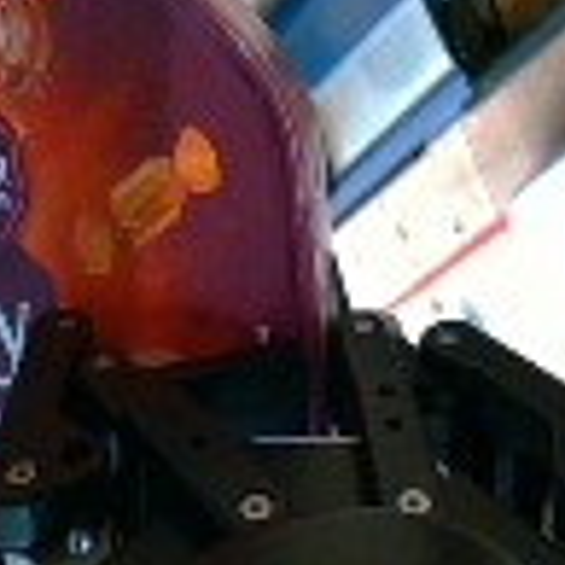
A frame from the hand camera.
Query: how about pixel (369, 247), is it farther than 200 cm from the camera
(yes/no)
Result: no
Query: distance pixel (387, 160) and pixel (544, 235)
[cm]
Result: 24.7 cm
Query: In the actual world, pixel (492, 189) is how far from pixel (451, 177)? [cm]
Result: 6.0 cm
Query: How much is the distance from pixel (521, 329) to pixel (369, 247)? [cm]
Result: 24.6 cm
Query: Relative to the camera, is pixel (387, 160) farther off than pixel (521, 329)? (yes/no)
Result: no
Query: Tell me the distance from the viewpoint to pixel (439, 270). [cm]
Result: 118.3 cm
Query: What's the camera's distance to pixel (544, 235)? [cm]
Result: 93.0 cm
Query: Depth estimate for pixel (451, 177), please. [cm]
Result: 113.8 cm
